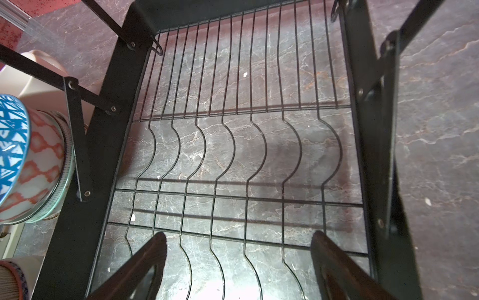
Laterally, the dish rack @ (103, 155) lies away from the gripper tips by 15.7 centimeters to the left.
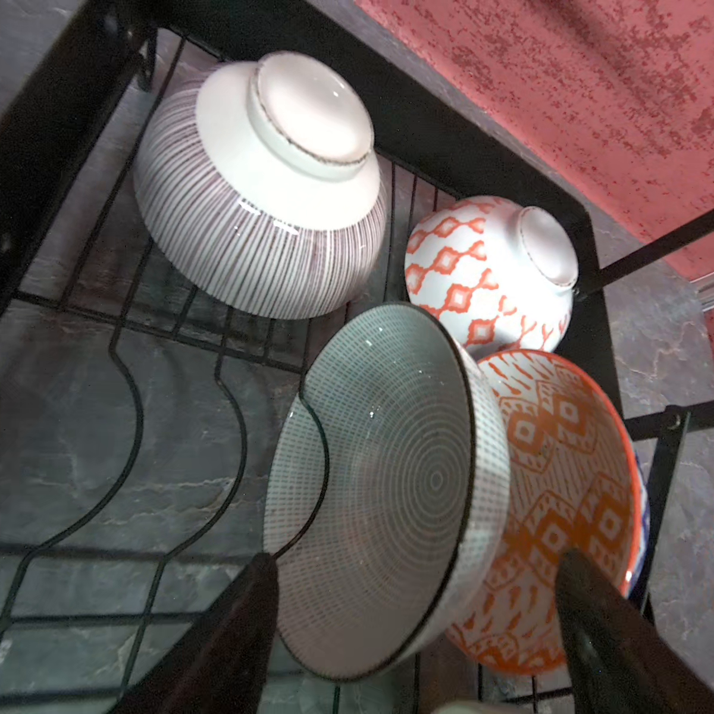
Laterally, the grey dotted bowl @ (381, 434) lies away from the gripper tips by 1.2 centimeters to the left.
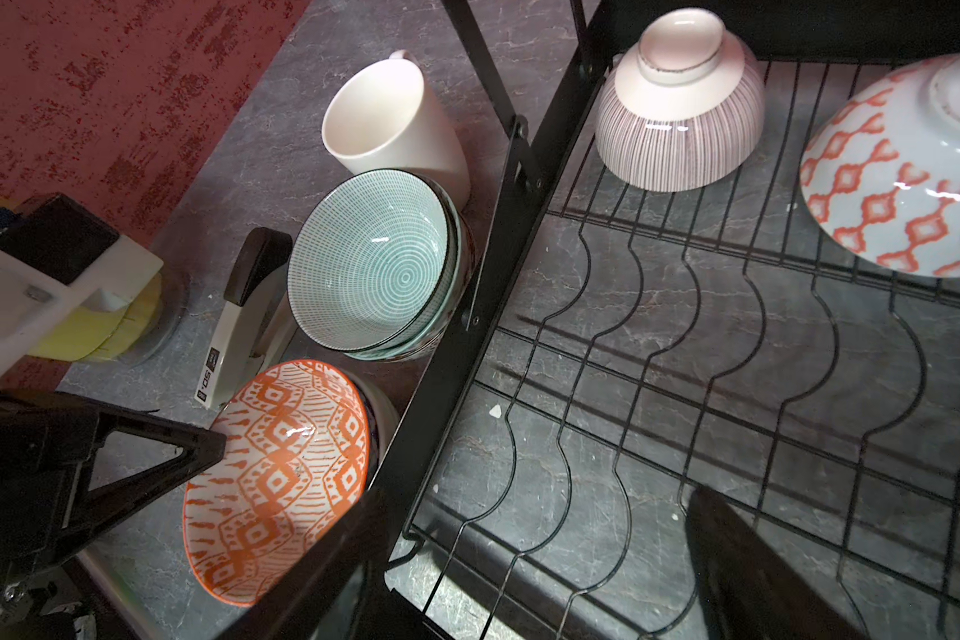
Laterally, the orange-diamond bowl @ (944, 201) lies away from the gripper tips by 19.0 centimeters to the right.
